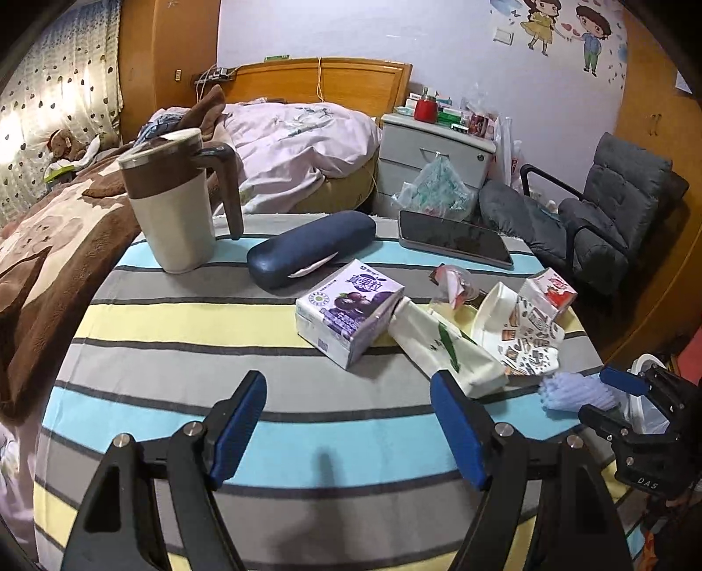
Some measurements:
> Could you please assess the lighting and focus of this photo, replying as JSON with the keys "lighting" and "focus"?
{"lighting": "indoor scene, adequately lit, with bright light at the curtain on the left", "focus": "mostly clear, with slightly soft fine detail"}
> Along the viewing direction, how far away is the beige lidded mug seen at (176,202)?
7.3 inches
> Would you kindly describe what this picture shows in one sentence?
Black gripper fingers with blue pads reach over a striped tablecloth holding a lidded mug, a dark case, a small purple and white carton, crumpled packaging and a dark flat device, with a bed, a drawer cabinet and a dark armchair in the room behind.
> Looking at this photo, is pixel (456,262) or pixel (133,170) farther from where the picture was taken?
pixel (456,262)
